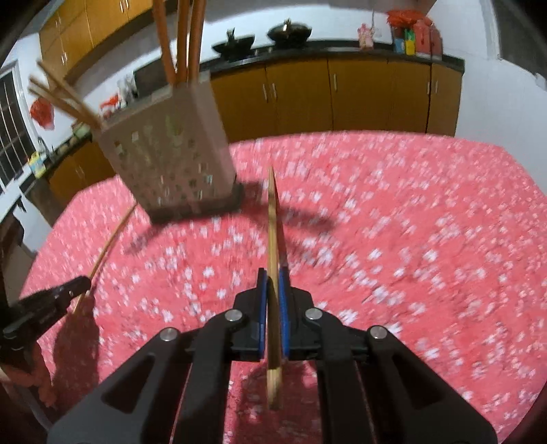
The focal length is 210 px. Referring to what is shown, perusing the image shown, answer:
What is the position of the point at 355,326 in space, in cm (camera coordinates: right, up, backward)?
(5.7, -7.2, -12.6)

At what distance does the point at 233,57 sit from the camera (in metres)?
1.095

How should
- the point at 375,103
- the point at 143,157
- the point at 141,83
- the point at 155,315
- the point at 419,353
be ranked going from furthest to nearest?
the point at 141,83 → the point at 375,103 → the point at 143,157 → the point at 155,315 → the point at 419,353

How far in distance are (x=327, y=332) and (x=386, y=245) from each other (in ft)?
0.431

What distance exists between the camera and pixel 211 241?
0.206m

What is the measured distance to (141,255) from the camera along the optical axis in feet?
0.685

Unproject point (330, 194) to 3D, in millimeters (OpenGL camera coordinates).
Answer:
(63, 31, -224)

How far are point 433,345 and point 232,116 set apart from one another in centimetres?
141.0

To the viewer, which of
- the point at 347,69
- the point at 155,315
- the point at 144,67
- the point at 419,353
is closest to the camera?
the point at 419,353

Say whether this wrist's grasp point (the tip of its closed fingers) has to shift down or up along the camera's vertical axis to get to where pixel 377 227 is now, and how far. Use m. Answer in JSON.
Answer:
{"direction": "up", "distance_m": 0.032}

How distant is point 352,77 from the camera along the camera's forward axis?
100.6 cm

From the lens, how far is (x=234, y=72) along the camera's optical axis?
1.002 m

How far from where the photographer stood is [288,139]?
1.096 ft

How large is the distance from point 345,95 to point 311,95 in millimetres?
223

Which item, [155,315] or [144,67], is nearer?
[155,315]

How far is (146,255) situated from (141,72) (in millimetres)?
2025

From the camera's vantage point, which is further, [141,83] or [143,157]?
[141,83]

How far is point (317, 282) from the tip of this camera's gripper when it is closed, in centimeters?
4.4

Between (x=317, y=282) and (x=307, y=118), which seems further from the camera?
(x=307, y=118)

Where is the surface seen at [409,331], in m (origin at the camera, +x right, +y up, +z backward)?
(0.097, -0.077, -0.111)

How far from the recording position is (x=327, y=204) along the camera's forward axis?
0.215 meters

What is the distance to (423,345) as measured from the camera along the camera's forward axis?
3.93 inches

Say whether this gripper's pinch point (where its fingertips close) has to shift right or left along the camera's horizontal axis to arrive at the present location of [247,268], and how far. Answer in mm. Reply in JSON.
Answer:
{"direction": "left", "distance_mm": 23}

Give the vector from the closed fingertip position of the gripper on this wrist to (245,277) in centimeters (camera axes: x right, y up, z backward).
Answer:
(-2.3, -0.9, -4.1)

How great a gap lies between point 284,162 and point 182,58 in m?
0.199

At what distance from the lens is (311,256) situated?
17.4 cm

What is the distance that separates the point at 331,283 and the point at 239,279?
0.075 m
